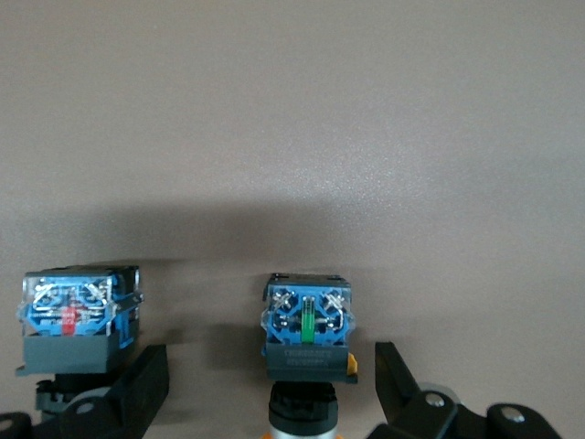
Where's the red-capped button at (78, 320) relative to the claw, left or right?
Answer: left
